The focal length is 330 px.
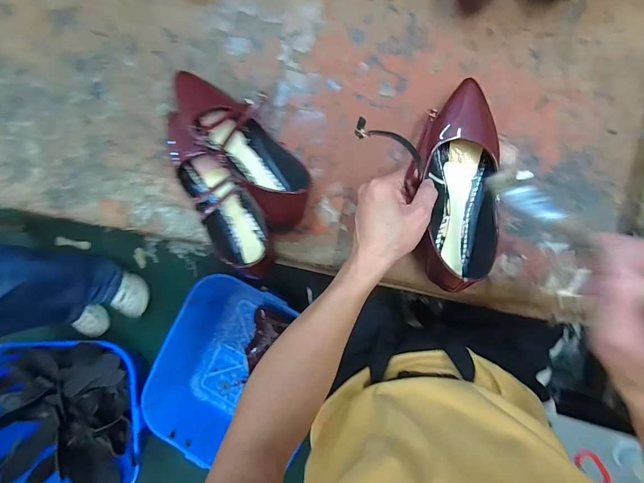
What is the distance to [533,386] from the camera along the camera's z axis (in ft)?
1.555

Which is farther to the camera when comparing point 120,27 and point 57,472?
point 57,472

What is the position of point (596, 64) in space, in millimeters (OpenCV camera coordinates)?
(329, -212, 387)

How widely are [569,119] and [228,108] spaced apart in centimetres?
42.1

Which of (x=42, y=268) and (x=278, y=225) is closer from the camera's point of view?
(x=278, y=225)

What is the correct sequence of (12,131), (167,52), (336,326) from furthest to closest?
(12,131)
(167,52)
(336,326)

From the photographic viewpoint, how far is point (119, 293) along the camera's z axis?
4.096 ft

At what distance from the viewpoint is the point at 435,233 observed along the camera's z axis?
40.3cm

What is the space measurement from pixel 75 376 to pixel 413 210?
1.413 m

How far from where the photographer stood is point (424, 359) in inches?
18.98

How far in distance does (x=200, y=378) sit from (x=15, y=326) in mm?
609

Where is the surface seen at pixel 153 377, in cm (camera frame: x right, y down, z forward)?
(-57.8, 46.8, 116.2)

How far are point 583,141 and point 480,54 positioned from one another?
16.3 centimetres

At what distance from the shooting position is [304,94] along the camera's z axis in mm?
443

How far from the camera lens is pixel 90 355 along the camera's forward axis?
1274mm

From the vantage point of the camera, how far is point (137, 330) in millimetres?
1326

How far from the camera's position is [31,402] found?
1.231 meters

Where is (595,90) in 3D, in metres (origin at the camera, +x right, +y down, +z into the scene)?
(0.328, -0.181, 0.387)

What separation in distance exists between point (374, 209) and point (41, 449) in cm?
163.4

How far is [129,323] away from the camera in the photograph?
1331mm

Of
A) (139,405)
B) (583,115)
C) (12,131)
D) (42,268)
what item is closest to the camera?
(583,115)

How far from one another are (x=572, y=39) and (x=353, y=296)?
1.340 feet

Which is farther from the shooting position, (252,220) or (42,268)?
(42,268)
